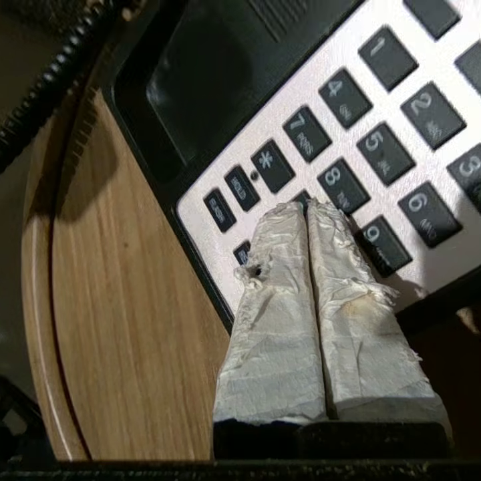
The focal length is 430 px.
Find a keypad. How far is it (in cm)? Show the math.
Pixel: (302, 127)
Opposite edges: (293, 114), (319, 153)
Apparent size = √((319 - 293)² + (153 - 114)²) = 47 px
Real size ≈ 1.5 cm
Depth = focal length × real size / apparent size = 430 × 1.5 / 47 = 13.7 cm
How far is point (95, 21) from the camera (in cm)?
21.3
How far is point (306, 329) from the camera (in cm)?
8.3
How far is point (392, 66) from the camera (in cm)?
11.3
